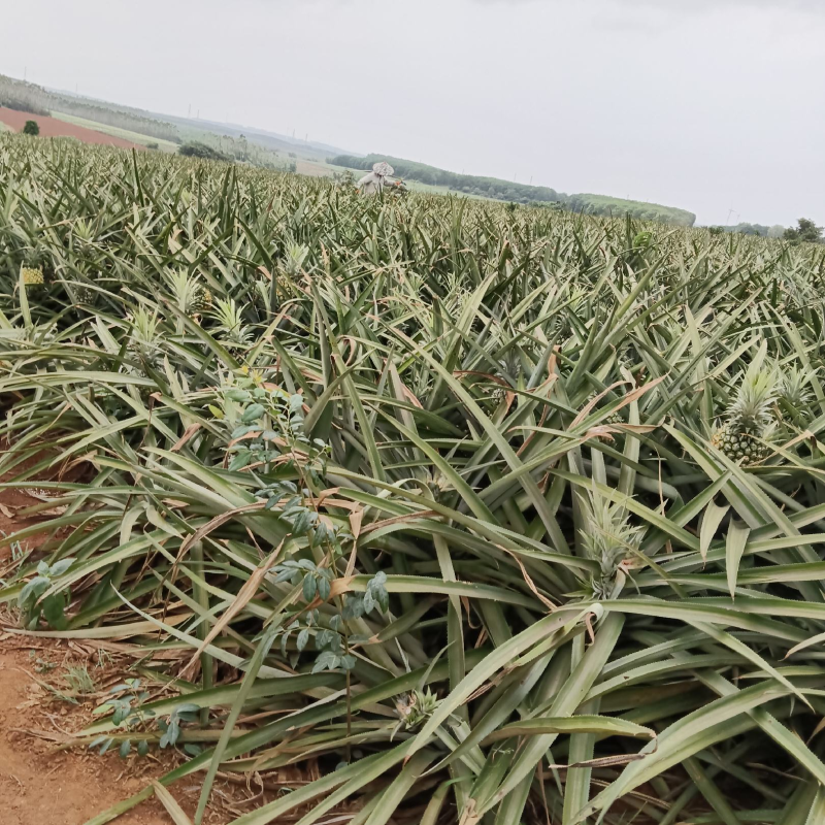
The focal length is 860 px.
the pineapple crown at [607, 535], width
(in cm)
about 12.7cm
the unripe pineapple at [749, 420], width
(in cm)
about 10.0cm
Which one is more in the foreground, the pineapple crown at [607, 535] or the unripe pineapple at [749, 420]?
the pineapple crown
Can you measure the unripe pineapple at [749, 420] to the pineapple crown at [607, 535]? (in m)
about 0.519m
